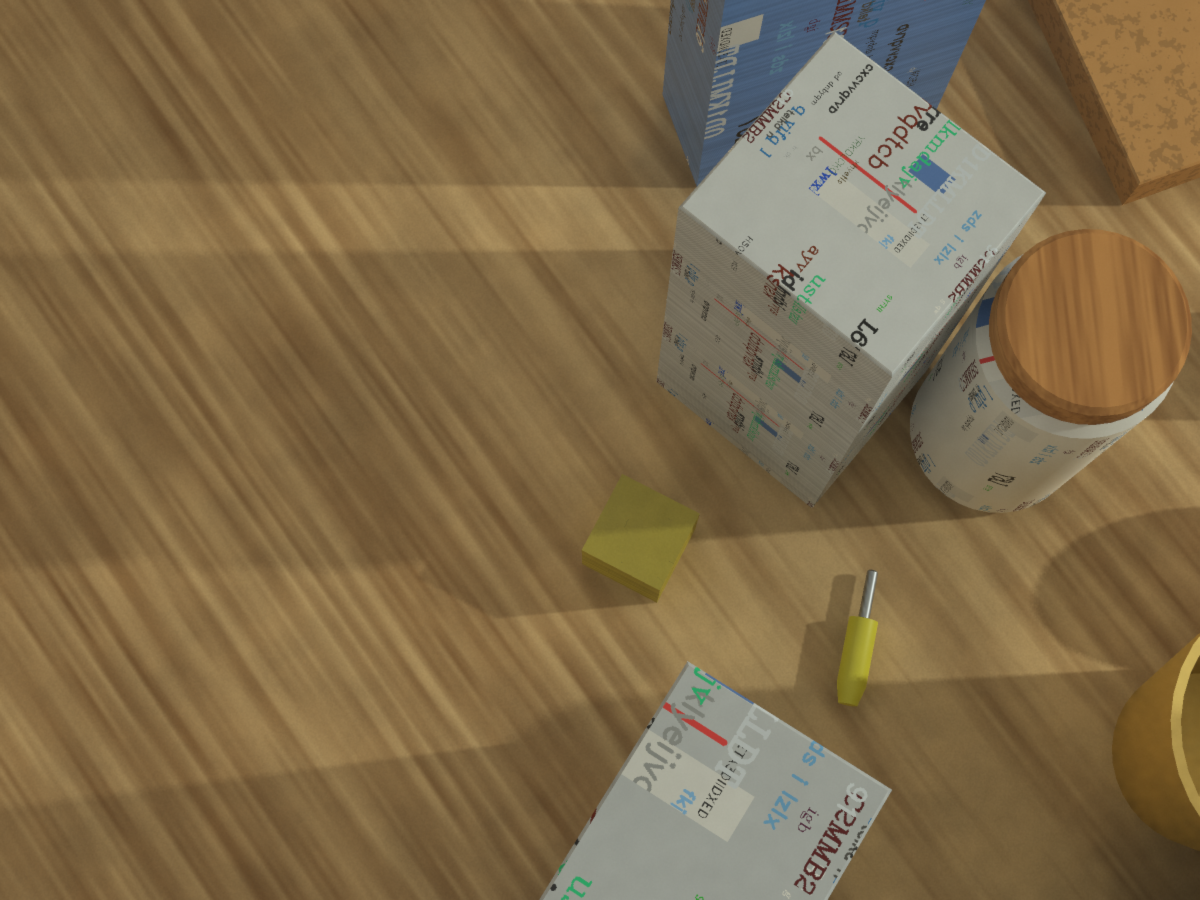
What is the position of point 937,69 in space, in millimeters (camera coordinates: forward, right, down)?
(646, 120, -136)

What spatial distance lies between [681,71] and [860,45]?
0.068 m

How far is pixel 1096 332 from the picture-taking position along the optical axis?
1.708 ft

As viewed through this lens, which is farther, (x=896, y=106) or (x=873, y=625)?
(x=873, y=625)

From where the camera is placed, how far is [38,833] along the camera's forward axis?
2.060ft

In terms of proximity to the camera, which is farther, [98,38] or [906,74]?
[98,38]

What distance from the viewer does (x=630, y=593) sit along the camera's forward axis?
0.647 m

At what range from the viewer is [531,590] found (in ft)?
2.123

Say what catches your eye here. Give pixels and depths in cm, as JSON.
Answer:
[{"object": "jar", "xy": [1050, 369], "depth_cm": 51.8}, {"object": "plug", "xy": [858, 648], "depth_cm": 63.2}]

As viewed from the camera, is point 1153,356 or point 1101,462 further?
point 1101,462

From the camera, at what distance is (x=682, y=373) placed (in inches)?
24.68

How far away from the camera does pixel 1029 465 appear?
0.574 metres

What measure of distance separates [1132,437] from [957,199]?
0.209 metres

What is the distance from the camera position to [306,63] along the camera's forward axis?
0.692 m

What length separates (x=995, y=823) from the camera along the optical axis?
2.065 ft

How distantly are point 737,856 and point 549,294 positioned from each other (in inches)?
11.59

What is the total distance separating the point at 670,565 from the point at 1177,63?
26.8 centimetres

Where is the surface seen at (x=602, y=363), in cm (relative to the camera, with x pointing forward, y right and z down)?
(66.6, 0.1, -3.2)
